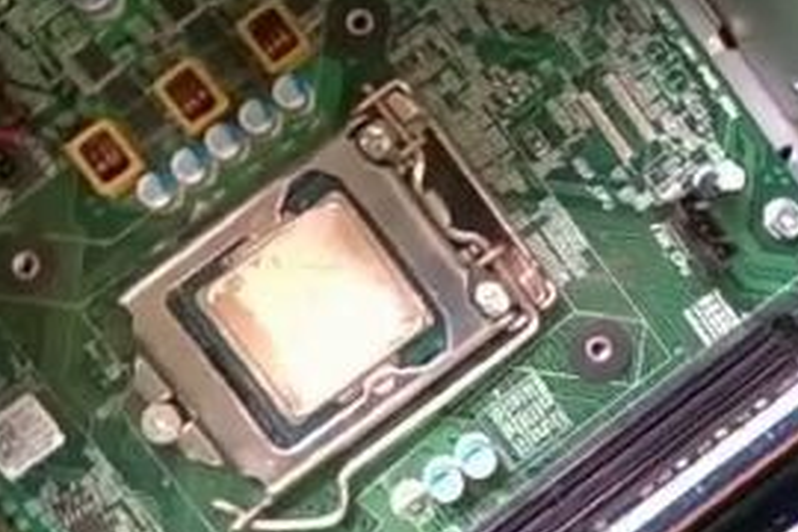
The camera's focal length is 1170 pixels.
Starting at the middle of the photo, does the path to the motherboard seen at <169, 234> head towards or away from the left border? towards
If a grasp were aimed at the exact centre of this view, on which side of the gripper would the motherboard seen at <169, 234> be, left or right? left
